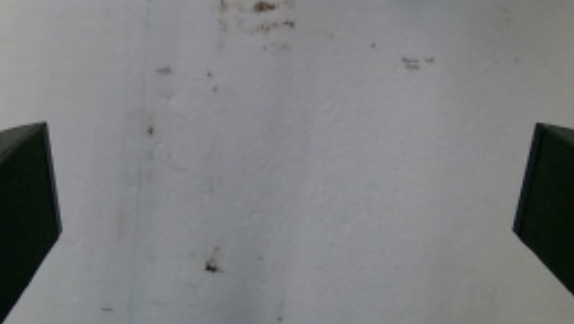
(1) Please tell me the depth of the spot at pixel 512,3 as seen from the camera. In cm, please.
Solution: Measured from the camera, the spot at pixel 512,3 is 25.3 centimetres away.
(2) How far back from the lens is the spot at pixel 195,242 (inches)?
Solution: The spot at pixel 195,242 has a depth from the camera of 9.7 inches.
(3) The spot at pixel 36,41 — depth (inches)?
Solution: The estimated depth of the spot at pixel 36,41 from the camera is 9.5 inches.
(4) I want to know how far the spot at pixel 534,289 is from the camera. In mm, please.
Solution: Seen from the camera, the spot at pixel 534,289 lies at a depth of 256 millimetres.
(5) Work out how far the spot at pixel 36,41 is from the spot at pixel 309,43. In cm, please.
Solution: Between the spot at pixel 36,41 and the spot at pixel 309,43, the distance is 14.3 centimetres.
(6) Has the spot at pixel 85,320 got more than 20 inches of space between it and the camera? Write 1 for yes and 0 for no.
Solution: 0
